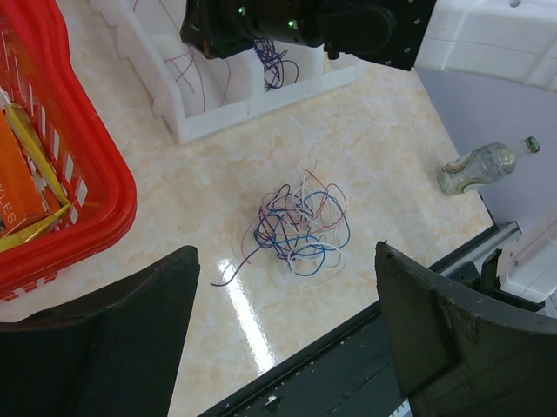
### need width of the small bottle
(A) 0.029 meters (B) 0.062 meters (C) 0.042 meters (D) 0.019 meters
B

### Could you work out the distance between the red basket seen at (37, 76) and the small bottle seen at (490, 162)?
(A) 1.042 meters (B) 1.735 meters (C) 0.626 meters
C

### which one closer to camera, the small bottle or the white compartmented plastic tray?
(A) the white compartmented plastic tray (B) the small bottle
A

